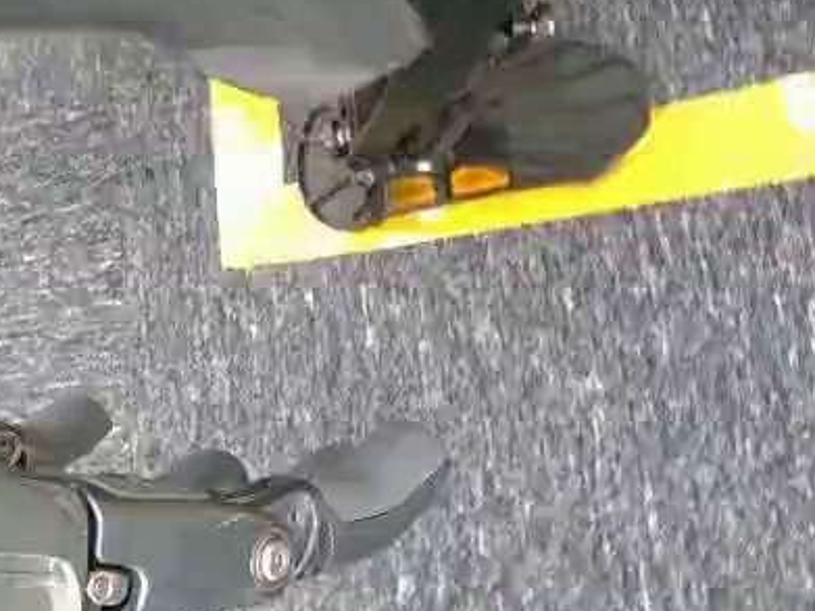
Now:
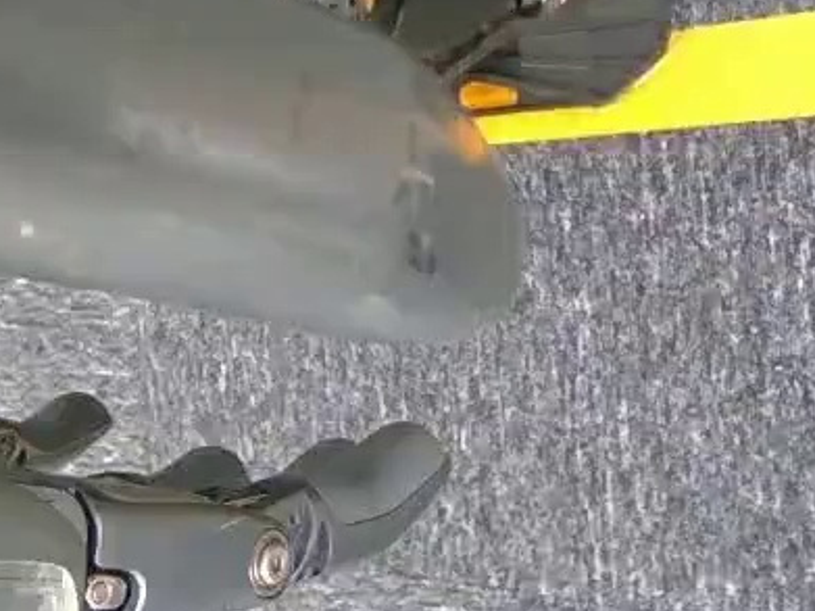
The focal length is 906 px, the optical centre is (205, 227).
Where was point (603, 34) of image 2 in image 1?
[586, 113]
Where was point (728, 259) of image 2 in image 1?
[737, 325]
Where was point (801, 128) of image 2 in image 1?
[790, 190]
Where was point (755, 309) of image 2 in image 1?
[772, 375]
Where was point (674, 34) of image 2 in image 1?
[654, 111]
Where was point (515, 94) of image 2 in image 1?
[506, 177]
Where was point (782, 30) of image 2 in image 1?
[757, 99]
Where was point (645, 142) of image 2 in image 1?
[638, 216]
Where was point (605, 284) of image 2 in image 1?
[614, 362]
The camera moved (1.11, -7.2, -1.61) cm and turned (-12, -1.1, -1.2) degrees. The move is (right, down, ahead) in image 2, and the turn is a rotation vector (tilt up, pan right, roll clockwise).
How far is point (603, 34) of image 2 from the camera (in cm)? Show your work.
Same point in image 1: (586, 113)
Lens distortion: small
Corrected for the turn = (586, 113) rotated by (12, 1.1, 1.2) degrees = (631, -81)
Parallax in y = -81 - 34 = -115 px
Pixels from centre = -81 - 227 = -308 px
Depth = (focal length · move down - pixels from centre · move ahead) / parallax = (906 · (-7.2) - (-308) · (-1.61)) / (-115) = (-6523.2 - 495.88) / (-115) = -7019.08 / (-115) = 61.0 cm
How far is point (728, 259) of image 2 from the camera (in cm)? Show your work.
Same point in image 1: (737, 325)
Lens distortion: small
Corrected for the turn = (737, 325) rotated by (12, 1.1, 1.2) degrees = (759, 146)
Parallax in y = 146 - 259 = -113 px
Pixels from centre = 146 - 227 = -81 px
Depth = (focal length · move down - pixels from centre · move ahead) / parallax = (906 · (-7.2) - (-81) · (-1.61)) / (-113) = (-6523.2 - 130.41) / (-113) = -6653.61 / (-113) = 58.9 cm
